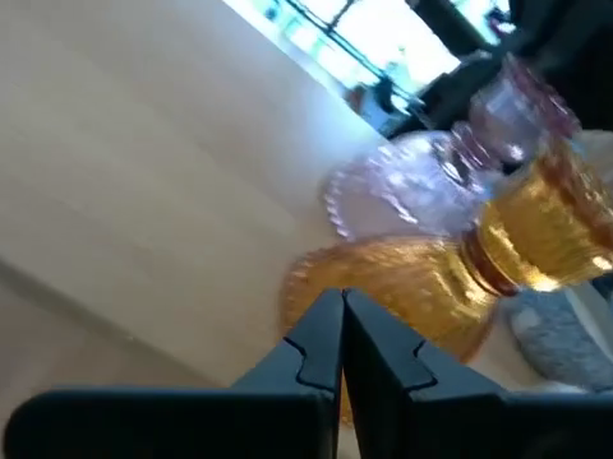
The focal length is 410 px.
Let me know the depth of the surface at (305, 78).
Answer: 24.1 cm.
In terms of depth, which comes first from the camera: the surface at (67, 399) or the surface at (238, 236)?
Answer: The surface at (67, 399).
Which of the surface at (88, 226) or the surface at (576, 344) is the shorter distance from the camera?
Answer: The surface at (88, 226).
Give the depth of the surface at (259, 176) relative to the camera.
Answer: 16.8 cm.
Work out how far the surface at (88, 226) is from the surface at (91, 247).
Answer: 0.7 cm.
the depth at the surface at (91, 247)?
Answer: 11.0 cm.
